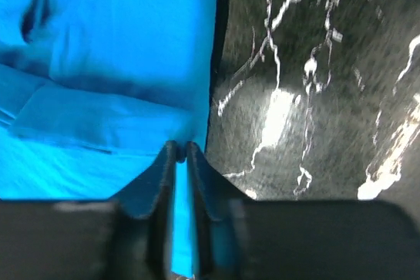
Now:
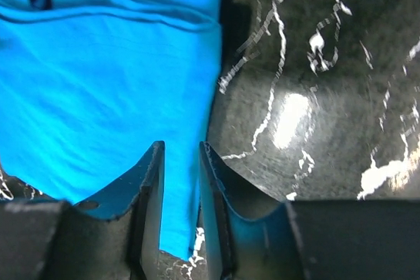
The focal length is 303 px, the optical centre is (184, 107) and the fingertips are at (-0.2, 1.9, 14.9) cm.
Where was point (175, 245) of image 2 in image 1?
[178, 263]
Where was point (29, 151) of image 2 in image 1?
[25, 177]
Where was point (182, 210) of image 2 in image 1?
[184, 234]
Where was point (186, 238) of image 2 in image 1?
[189, 258]
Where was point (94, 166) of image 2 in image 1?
[93, 191]
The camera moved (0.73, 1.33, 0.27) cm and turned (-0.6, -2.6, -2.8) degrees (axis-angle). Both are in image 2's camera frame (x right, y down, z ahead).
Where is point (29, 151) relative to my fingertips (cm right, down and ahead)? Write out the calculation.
In image 1: (25, 177)
Lens distortion: small
Corrected for the turn = (25, 177) rotated by (0.6, 2.6, 2.8) degrees = (39, 165)
Shift in y = 165 - 151 = 14 px
Pixels from centre = 165 - 107 = 58 px
Depth = (focal length · move down - pixels from centre · move ahead) / shift = (303 · 1.33 - 58 · 0.27) / 14 = (402.99 - 15.66) / 14 = 387.33 / 14 = 27.7 cm
Right of the camera = (x - centre x) · depth / focal length = (29 - 184) · 27.7 / 303 = -14.2 cm
Down from the camera = (y - centre y) · depth / focal length = (151 - 107) · 27.7 / 303 = 4.0 cm
Offset = (right, down, depth) - fingertips = (-14.2, 4.0, 27.7) - (-0.2, 1.9, 14.9) = (-14.0, 2.1, 12.8) cm
Between the fingers? no
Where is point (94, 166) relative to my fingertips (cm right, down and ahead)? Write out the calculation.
In image 1: (93, 191)
Lens distortion: small
Corrected for the turn = (93, 191) rotated by (0.6, 2.6, 2.8) degrees = (104, 182)
Shift in y = 182 - 166 = 16 px
Pixels from centre = 182 - 107 = 75 px
Depth = (focal length · move down - pixels from centre · move ahead) / shift = (303 · 1.33 - 75 · 0.27) / 16 = (402.99 - 20.25) / 16 = 382.74 / 16 = 23.9 cm
Right of the camera = (x - centre x) · depth / focal length = (94 - 184) · 23.9 / 303 = -7.1 cm
Down from the camera = (y - centre y) · depth / focal length = (166 - 107) · 23.9 / 303 = 4.7 cm
Offset = (right, down, depth) - fingertips = (-7.1, 4.7, 23.9) - (-0.2, 1.9, 14.9) = (-6.9, 2.8, 9.0) cm
Between the fingers? no
